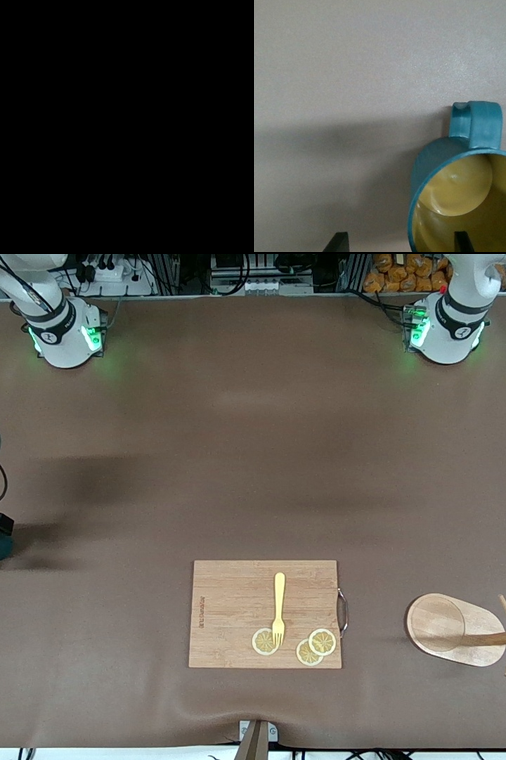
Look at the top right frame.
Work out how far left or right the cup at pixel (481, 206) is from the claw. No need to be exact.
7 centimetres to the right, more or less.
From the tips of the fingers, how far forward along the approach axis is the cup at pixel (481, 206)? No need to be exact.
Looks like 6 centimetres.
